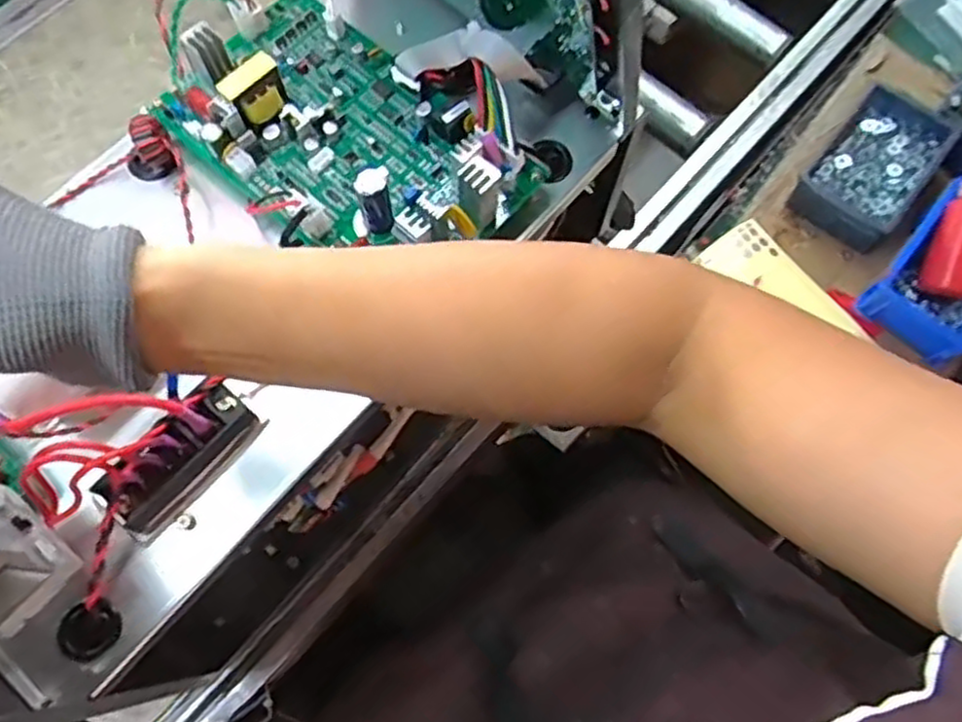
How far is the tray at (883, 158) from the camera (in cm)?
71.0
